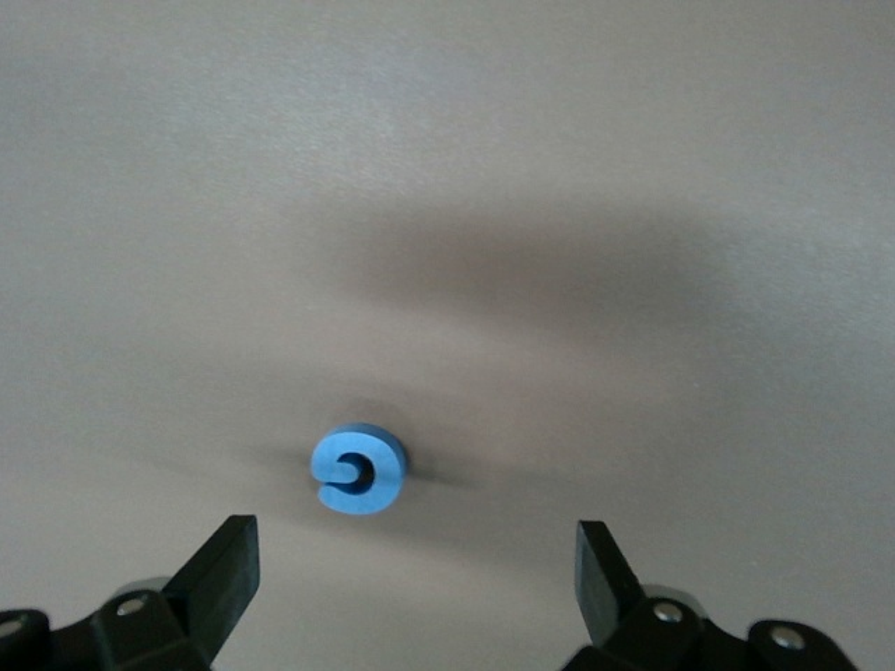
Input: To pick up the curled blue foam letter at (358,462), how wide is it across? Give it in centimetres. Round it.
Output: 3 centimetres.
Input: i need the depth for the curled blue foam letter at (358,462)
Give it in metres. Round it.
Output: 0.19 metres.
